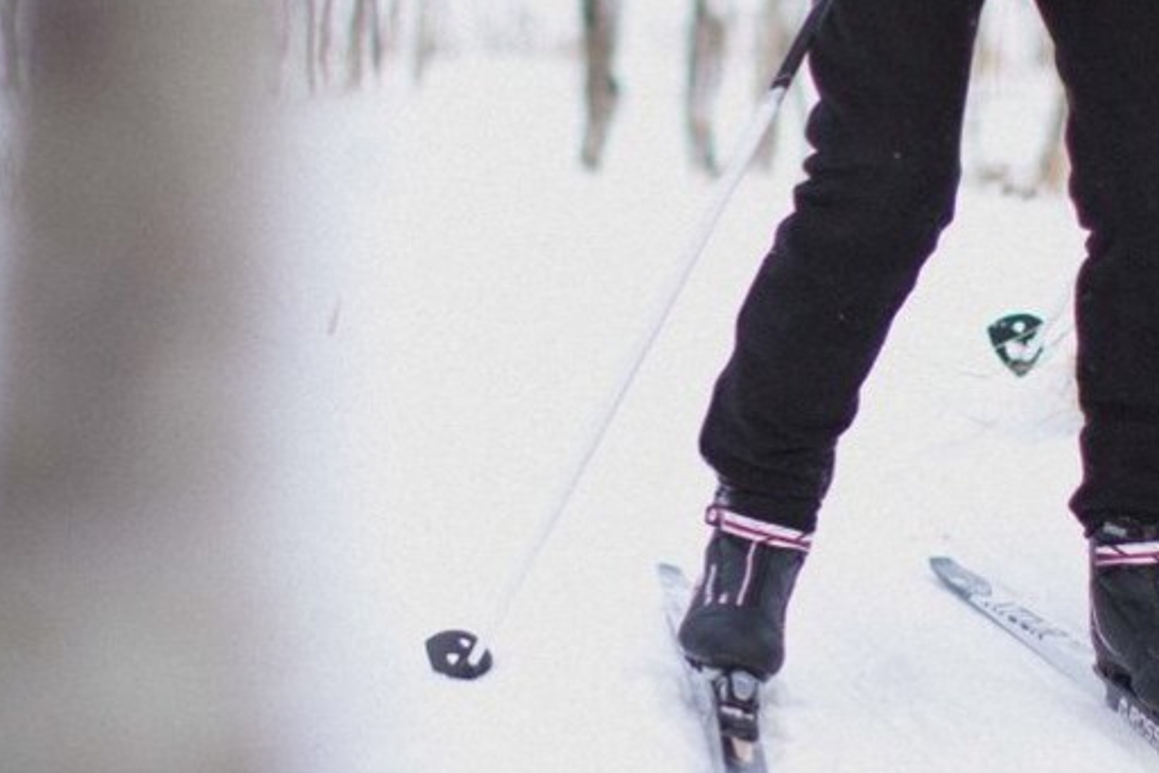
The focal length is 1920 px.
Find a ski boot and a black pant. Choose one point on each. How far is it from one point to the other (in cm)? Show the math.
Ski boot: at (742, 611), depth: about 199.3 cm
Black pant: at (913, 109), depth: about 199.2 cm
Offset across the image: about 55.0 cm
Depth offset = 199.3 - 199.2 = 0.1 cm
Total distance = sqrt(offset across the image^2 + depth offset^2) = sqrt(55.0^2 + 0.1^2) = 55.0 cm
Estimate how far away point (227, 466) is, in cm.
85.5
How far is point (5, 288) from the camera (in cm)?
82.8
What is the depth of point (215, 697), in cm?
89.3
